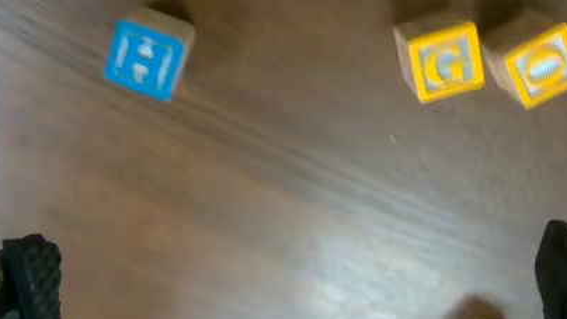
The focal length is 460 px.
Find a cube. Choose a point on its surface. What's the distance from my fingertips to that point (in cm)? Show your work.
Where the fingertips would meet: pixel (280, 257), depth: about 9.5 cm
Cube: pixel (153, 38), depth: about 19.9 cm
Ahead = object depth - fingertip depth = 19.9 - 9.5 = 10.4 cm
Right of the fingertips: about -5.6 cm
Down from the fingertips: about -5.9 cm
Straight-line distance = sqrt(ahead^2 + right^2 + down^2) = sqrt(10.4^2 + (-5.6)^2 + (-5.9)^2) = 13.2 cm
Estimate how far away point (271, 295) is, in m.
0.299
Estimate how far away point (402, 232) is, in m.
0.280
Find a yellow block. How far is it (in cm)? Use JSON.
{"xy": [543, 65], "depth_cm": 20.5}
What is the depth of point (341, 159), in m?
0.259
